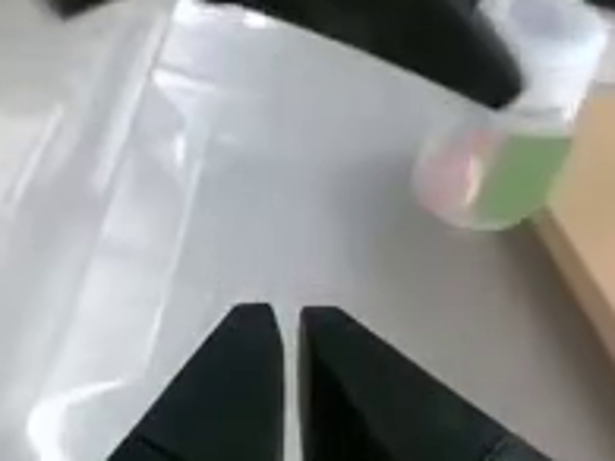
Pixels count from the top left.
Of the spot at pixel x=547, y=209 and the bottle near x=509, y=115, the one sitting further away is the spot at pixel x=547, y=209.
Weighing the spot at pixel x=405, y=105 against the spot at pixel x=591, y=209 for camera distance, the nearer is the spot at pixel x=591, y=209.
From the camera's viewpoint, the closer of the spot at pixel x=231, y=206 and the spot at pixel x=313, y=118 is the spot at pixel x=231, y=206.
